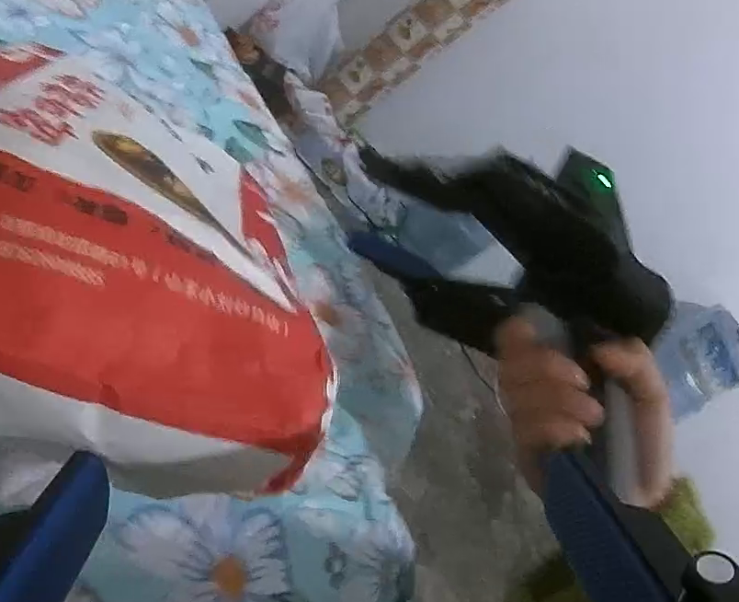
the surface at 383,268 range from camera:
340 mm
the surface at 447,219 range from camera:
1579 mm
the surface at 330,530 range from camera:
223 mm
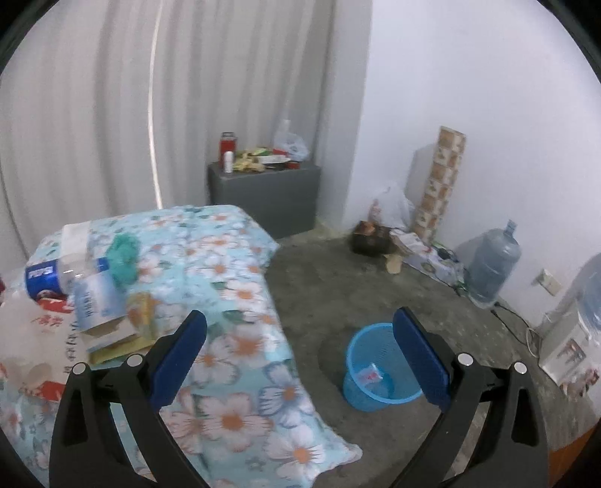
the surface at 147,341 range from camera:
208 mm
the surface at 353,222 range from camera:
1409 mm
the surface at 165,278 range from camera:
314 mm
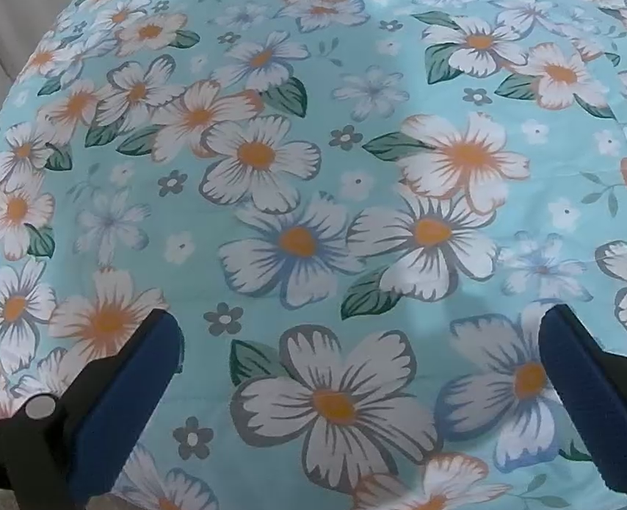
the surface at 15,51 range from camera:
1097 mm
the surface at 474,419 range from camera:
153 mm
the surface at 433,470 range from camera:
151 mm
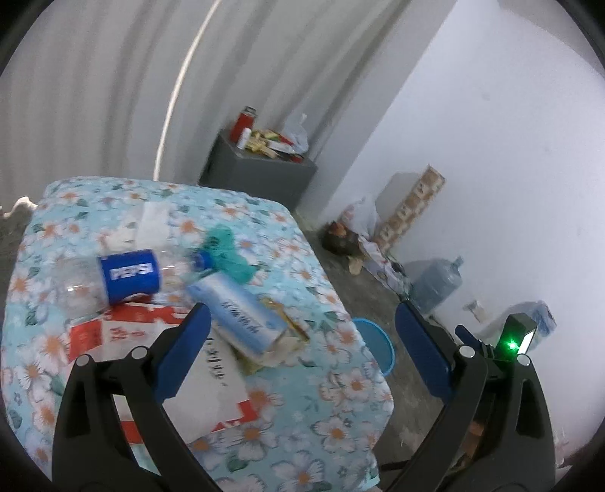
the surface at 329,257 range from camera:
1439 mm
the surface at 382,257 range from camera:
1541 mm
the surface at 336,383 range from camera:
309 mm
